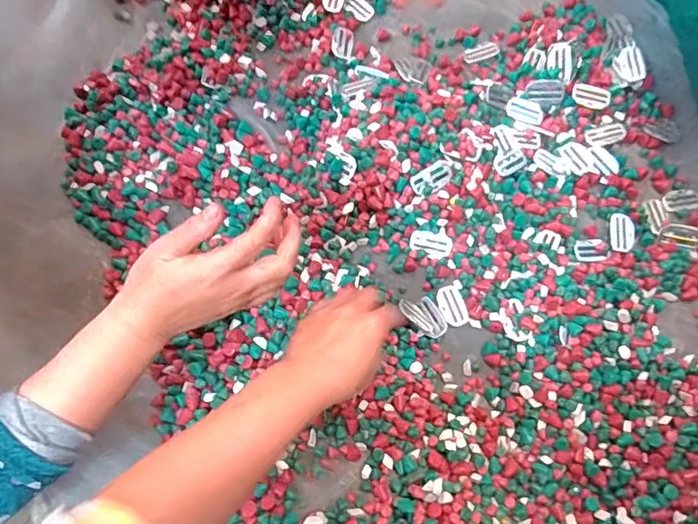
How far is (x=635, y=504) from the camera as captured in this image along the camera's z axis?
477 mm

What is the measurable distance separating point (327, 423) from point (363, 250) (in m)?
0.199

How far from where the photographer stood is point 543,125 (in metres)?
0.650

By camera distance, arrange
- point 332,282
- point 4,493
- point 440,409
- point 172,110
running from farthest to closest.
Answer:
1. point 172,110
2. point 332,282
3. point 440,409
4. point 4,493

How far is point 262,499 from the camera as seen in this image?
1.591 feet

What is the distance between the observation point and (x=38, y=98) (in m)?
0.655

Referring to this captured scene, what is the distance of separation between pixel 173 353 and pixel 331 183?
25.4cm

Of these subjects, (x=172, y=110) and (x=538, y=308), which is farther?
(x=172, y=110)

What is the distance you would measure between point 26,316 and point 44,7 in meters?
0.415

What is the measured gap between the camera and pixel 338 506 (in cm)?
48.8

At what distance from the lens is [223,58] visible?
69.2 centimetres

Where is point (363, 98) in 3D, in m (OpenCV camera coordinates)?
(0.020, -0.192, 0.647)

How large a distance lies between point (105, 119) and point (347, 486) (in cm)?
50.2

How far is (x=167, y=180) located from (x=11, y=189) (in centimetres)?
16.3

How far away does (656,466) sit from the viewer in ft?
1.598

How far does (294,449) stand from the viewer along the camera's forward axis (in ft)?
1.677

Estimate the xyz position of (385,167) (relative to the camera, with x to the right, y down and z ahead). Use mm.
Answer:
(43, -104, 602)

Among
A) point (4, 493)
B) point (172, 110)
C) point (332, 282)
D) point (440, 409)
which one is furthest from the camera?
point (172, 110)

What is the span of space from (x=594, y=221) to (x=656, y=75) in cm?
22.5

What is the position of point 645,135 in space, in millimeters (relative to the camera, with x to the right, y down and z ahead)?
(366, -154, 643)

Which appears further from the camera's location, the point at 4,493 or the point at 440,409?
the point at 440,409

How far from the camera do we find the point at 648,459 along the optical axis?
491mm

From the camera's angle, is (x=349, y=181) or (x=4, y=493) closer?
(x=4, y=493)
